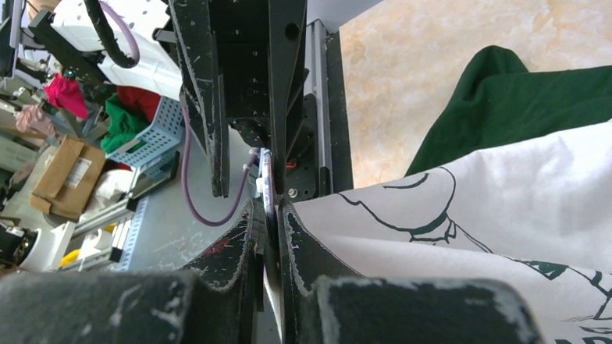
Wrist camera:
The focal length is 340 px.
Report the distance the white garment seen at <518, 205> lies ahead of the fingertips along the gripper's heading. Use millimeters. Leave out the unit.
58
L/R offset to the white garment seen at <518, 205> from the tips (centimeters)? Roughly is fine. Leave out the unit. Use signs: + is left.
-19
